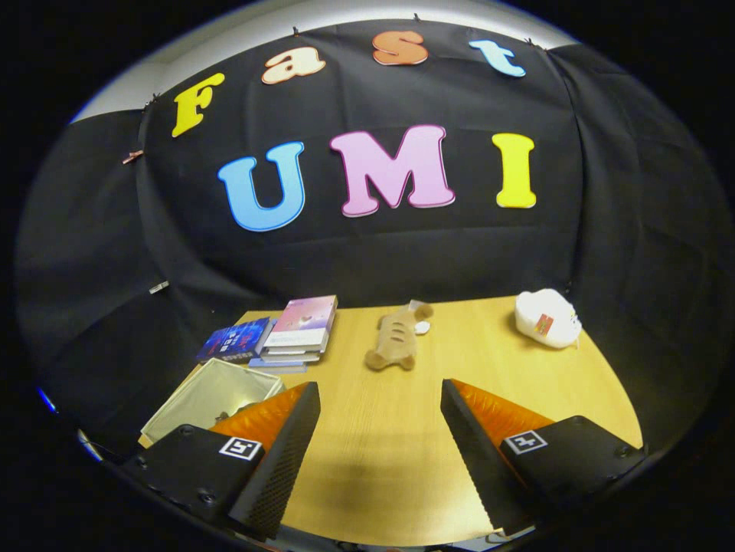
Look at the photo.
What's the straight distance from the wooden table located at (x=382, y=459) over to the dark blue book located at (x=237, y=340) in meters?
Answer: The segment joining the wooden table located at (x=382, y=459) and the dark blue book located at (x=237, y=340) has a length of 0.585 m.
What is the depth value of the point at (x=261, y=167) in meters?
Answer: The distance between the lens and the point at (x=261, y=167) is 0.717 m.
Give the 3D distance separating the point at (x=534, y=156) and the point at (x=491, y=246). Measure in meters.
Answer: A straight line from the point at (x=534, y=156) to the point at (x=491, y=246) would be 0.414 m long.
What's the depth of the dark blue book located at (x=237, y=340) in this frame in meters?
Answer: The distance from the camera to the dark blue book located at (x=237, y=340) is 0.691 m.
Determine whether the wooden table located at (x=382, y=459) is positioned farther from the camera than the point at (x=487, y=279). Reply YES or NO.
Answer: NO
I want the one farther from the camera, the point at (x=526, y=190) or the point at (x=463, y=352).
Answer: In this photo, of the point at (x=526, y=190) and the point at (x=463, y=352), the more distant one is the point at (x=526, y=190).
How far is the point at (x=534, y=156) from me, looking through this camera in meters?
Answer: The picture puts the point at (x=534, y=156) at a depth of 0.615 m.
Is the point at (x=525, y=201) less than 0.53 m away from where the picture was taken? Reply YES or NO.
Answer: NO
